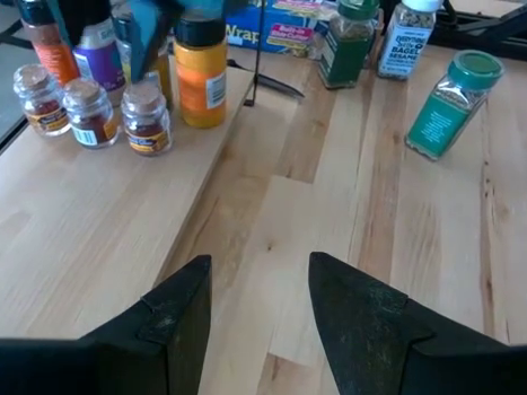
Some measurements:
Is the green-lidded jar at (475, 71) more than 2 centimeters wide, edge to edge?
yes
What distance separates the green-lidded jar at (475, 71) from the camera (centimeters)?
about 33.1 centimeters
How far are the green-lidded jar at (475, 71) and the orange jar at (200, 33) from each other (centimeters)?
about 25.3 centimeters
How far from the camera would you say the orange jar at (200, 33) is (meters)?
about 0.293 meters
